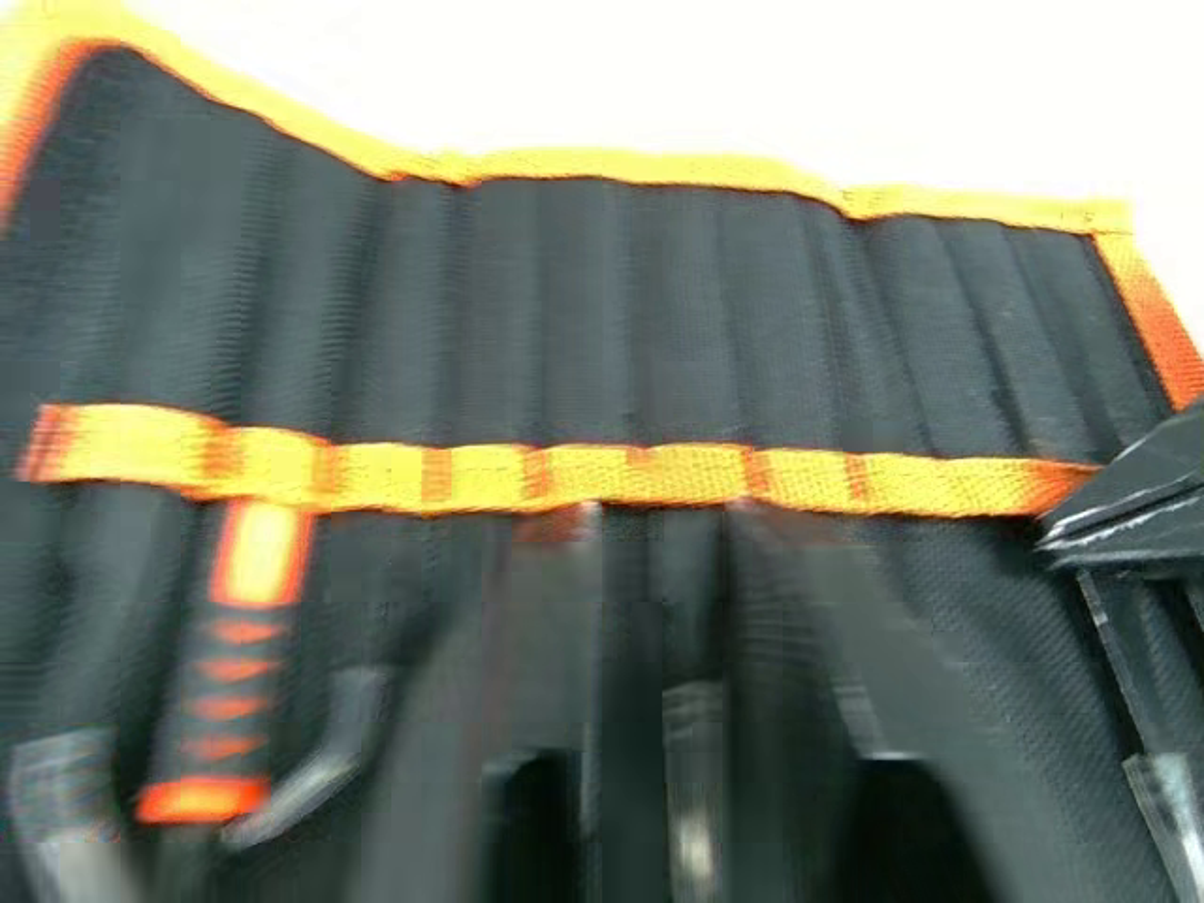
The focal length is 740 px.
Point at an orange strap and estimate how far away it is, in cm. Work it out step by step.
Position in the image: (563, 475)
Edge pixels: (35, 447), (1049, 507)
Size in the image = sqrt((1049 - 35)^2 + (507 - 447)^2) = 1016 px
Physical size: about 14.2 cm
Depth = focal length * physical size / size in the image = 740 * 14.2 / 1016 = 10.3 cm
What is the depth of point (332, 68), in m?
0.149
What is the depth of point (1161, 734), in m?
0.100
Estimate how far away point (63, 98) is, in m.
0.118
